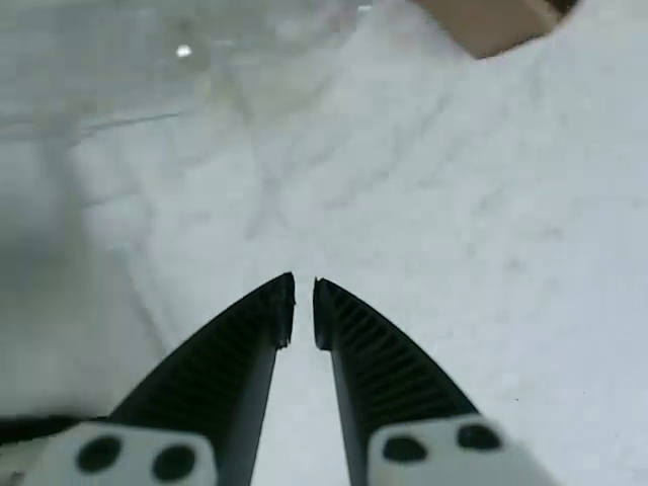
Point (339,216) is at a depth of 20cm.
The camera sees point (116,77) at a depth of 18cm.
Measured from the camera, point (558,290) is 22cm away.
